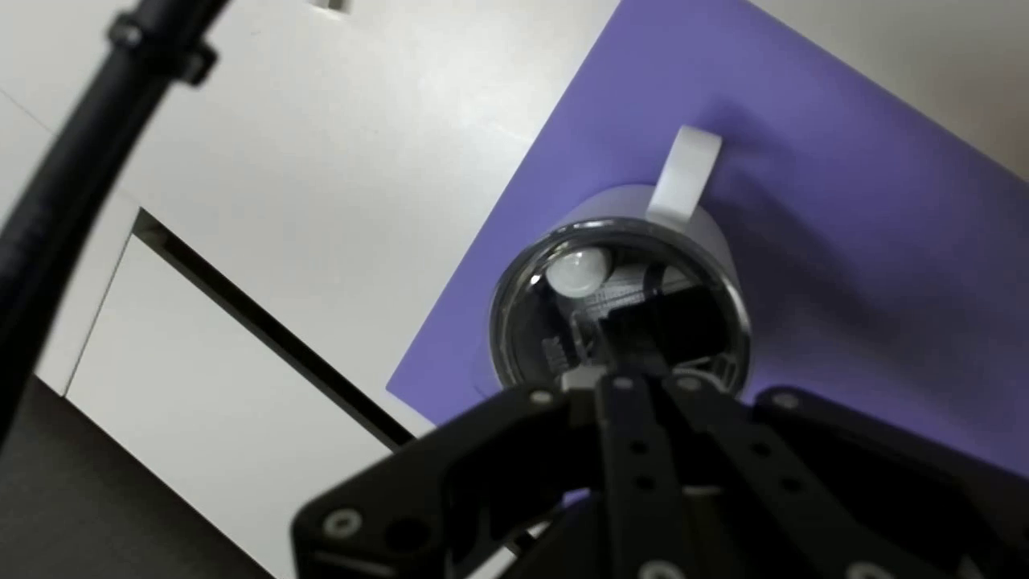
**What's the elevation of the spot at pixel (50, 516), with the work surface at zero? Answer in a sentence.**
It's 4.9 cm up.

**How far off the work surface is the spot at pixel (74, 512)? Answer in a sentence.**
Its height is 3.8 cm.

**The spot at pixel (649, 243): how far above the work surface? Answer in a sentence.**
It's 9.4 cm up.

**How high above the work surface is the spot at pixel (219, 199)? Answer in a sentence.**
It's 0.0 cm up.

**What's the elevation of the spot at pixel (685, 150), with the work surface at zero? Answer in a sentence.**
Its height is 7.9 cm.

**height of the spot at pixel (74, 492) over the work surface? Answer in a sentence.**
It's 2.9 cm up.

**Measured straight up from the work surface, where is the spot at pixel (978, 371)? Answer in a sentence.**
It's 0.0 cm up.

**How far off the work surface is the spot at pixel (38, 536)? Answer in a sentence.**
Its height is 6.2 cm.

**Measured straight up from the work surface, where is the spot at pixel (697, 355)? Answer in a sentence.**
Its height is 9.5 cm.

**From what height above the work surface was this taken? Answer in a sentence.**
The camera is at 27.8 cm.

